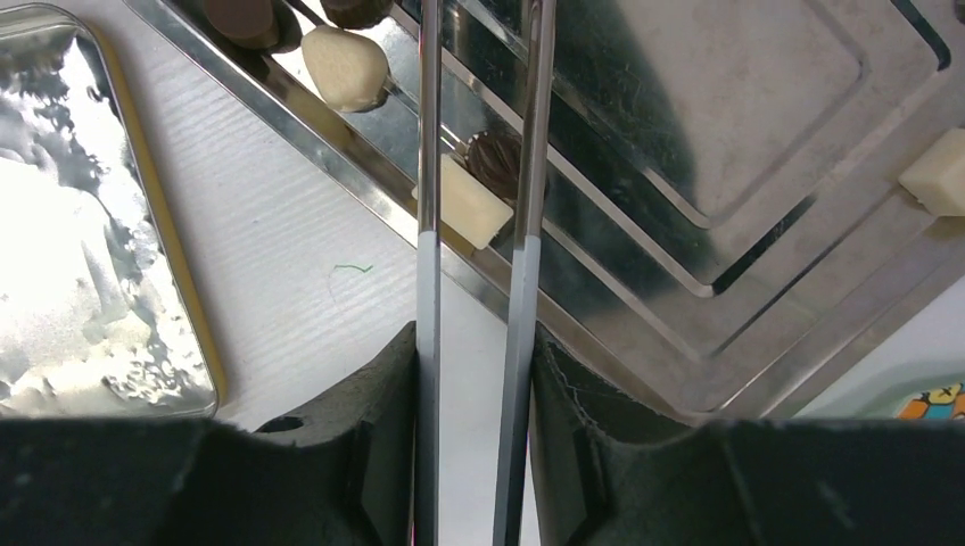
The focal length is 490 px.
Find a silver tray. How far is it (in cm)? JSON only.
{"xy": [745, 250], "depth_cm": 21.1}
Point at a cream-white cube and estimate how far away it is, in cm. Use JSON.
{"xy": [933, 179], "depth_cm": 19.0}
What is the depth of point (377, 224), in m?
0.21
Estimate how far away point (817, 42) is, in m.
0.19
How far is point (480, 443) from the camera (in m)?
0.24
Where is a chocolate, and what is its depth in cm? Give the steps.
Location: (256, 36)
Opposite edges: (212, 25), (278, 25)
Size in pixels = 278 - 212 = 66 px
Actual size ≈ 2.4 cm
Depth = focal length × actual size / size in pixels = 490 × 2.4 / 66 = 17.8 cm
